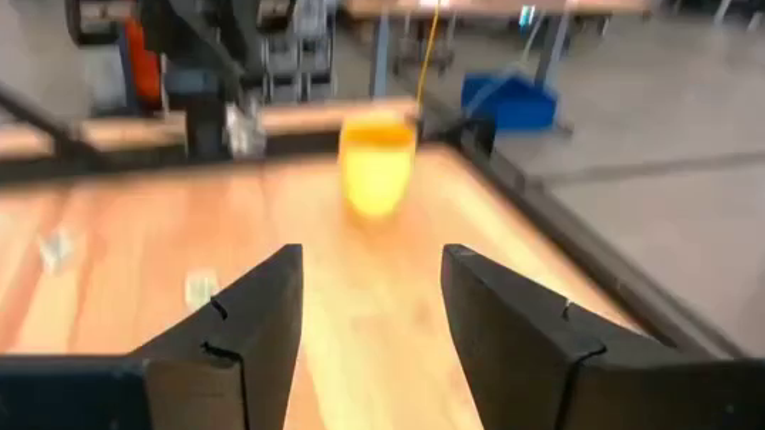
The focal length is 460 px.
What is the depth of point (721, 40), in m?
4.80
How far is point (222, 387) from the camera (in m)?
0.05
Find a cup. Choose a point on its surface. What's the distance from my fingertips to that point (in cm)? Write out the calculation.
Where the fingertips would meet: at (372, 262), depth ~ 10.9 cm
Cup: at (376, 135), depth ~ 53.6 cm
Ahead = object depth - fingertip depth = 53.6 - 10.9 = 42.7 cm
Right of the fingertips ~ 4.6 cm
Down from the fingertips ~ -7.4 cm
Total distance = sqrt(ahead**2 + right**2 + down**2) = sqrt(42.7**2 + 4.6**2 + (-7.4)**2) = 43.6 cm
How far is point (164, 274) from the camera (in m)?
0.46
